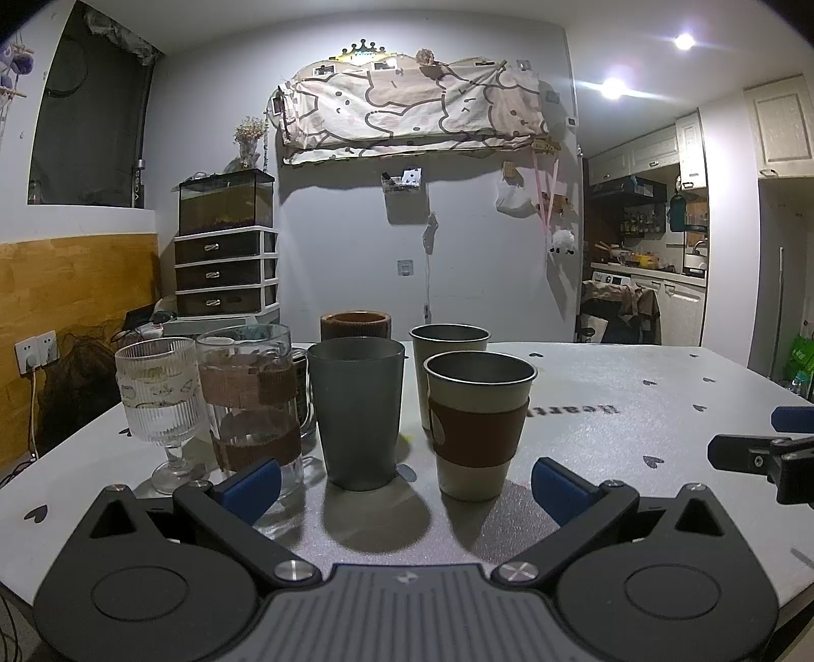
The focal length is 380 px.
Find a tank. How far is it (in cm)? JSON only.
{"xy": [226, 205], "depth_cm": 106.6}
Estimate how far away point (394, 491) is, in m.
0.298
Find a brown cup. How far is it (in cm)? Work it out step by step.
Pixel: (356, 326)
Edges: (320, 326), (391, 324)
Apparent size = sqrt((391 - 320)^2 + (326 - 324)^2) = 71 px
Physical size: about 6.9 cm
Distance from the camera = focal length * physical size / apparent size = 380 * 6.9 / 71 = 36.9 cm
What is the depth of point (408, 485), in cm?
30.6
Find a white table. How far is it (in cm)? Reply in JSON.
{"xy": [611, 438], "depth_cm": 36.8}
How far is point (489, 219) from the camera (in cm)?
124.8
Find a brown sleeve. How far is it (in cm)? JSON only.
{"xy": [478, 428], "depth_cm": 25.4}
